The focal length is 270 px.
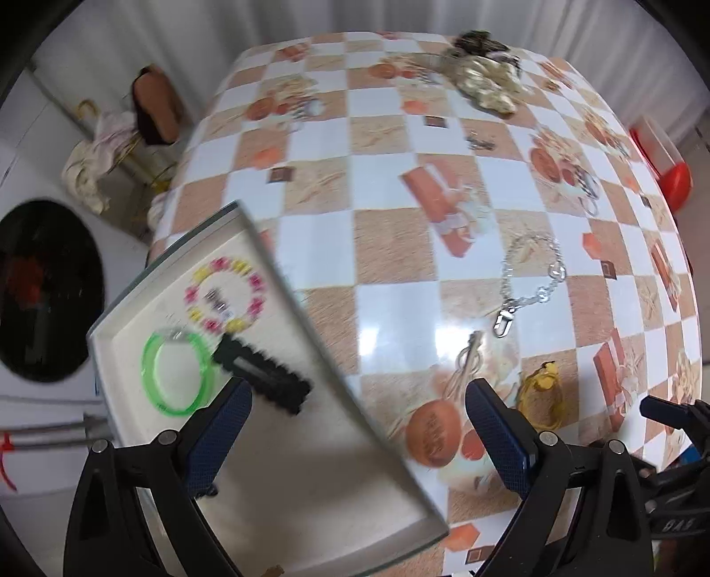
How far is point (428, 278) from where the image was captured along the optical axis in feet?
0.667

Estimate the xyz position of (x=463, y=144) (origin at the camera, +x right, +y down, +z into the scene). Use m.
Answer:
(0.109, -0.165, 0.235)

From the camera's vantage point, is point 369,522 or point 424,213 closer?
point 369,522

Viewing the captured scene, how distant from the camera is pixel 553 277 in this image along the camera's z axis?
197mm

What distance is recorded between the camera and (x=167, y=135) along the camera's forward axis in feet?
1.603

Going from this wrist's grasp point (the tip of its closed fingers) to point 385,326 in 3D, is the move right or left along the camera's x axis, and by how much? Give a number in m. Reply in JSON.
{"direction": "right", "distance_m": 0.020}

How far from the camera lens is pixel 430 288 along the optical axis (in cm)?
20.2

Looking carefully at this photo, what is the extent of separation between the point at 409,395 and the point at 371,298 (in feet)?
0.248

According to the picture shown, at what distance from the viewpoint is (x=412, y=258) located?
20.8 cm

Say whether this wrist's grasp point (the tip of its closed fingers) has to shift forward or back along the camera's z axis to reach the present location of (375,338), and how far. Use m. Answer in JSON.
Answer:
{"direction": "forward", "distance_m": 0.065}

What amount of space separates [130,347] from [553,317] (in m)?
0.388

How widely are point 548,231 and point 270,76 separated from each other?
0.419 meters

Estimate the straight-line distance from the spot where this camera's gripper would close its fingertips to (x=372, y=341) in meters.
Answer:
0.065

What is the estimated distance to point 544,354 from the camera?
0.601 ft

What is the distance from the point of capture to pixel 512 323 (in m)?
0.191

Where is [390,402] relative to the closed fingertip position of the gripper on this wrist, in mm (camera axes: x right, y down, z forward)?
(23, 35, 54)

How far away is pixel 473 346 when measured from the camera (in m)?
0.189

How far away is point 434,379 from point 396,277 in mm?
80

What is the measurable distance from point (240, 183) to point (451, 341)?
239mm

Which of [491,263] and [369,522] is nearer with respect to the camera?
[369,522]

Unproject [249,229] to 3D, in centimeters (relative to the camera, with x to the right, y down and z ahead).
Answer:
(-9.3, -6.3, 21.5)

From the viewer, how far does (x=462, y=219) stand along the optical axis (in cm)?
21.4

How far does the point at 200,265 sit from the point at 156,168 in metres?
0.994

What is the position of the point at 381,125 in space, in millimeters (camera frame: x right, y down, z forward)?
(25, -189, 246)

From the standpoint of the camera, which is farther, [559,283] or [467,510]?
[559,283]
